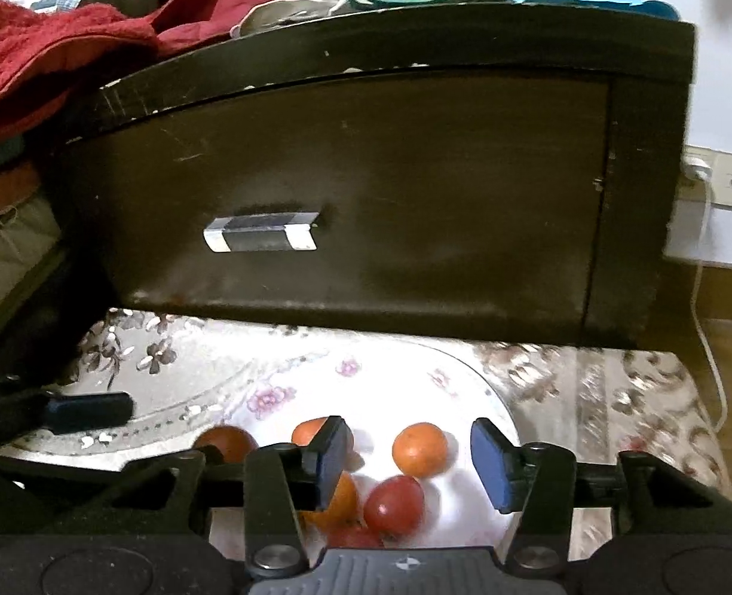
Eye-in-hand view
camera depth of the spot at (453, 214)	264 mm
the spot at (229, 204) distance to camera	310 mm
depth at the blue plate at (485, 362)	Not in this picture
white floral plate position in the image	(396, 370)
